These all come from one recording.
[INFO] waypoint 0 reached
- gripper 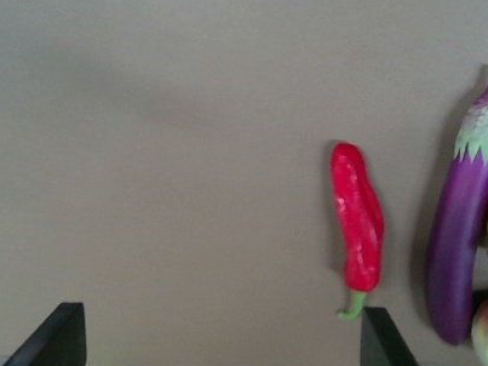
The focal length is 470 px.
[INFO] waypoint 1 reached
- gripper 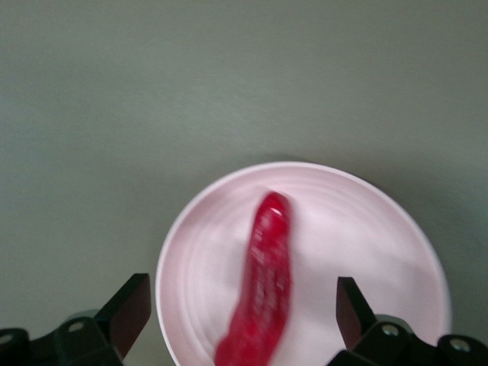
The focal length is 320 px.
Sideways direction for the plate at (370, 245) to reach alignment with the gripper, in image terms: left.
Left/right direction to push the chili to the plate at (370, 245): right.
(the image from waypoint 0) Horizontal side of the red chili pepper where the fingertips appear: left
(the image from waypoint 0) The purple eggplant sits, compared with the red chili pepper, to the right in the photo.
